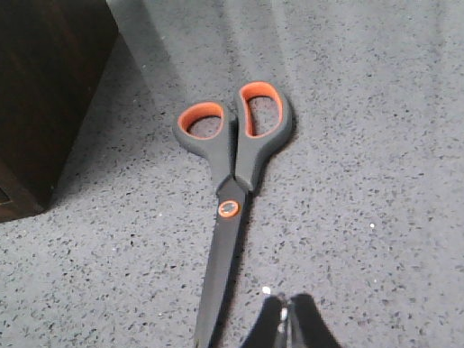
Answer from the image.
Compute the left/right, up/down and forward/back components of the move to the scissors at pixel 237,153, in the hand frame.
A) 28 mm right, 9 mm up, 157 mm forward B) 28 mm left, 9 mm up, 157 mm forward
B) 28 mm left, 9 mm up, 157 mm forward
